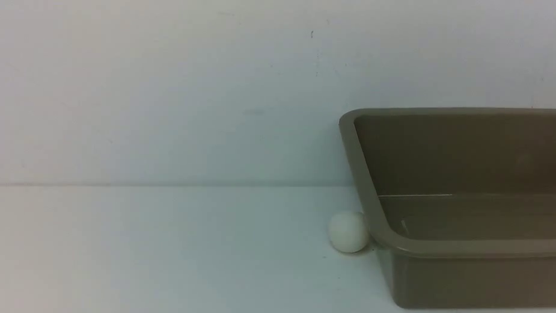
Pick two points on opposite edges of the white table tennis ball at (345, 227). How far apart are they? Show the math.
True size ≈ 3.9 cm
Edge pixels: (341, 211), (353, 251)
Size in the image = √((353 - 341)² + (251 - 211)²) = 42 px
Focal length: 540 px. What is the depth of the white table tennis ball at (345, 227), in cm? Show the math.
Distance = focal length · true size / size in the image = 540 · 3.9 / 42 = 50.1 cm
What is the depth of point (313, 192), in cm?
59.8
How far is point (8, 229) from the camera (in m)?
0.53
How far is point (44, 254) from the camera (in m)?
0.50
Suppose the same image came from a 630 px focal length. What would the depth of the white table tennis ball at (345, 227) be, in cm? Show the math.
Distance = focal length · true size / size in the image = 630 · 3.9 / 42 = 58.5 cm
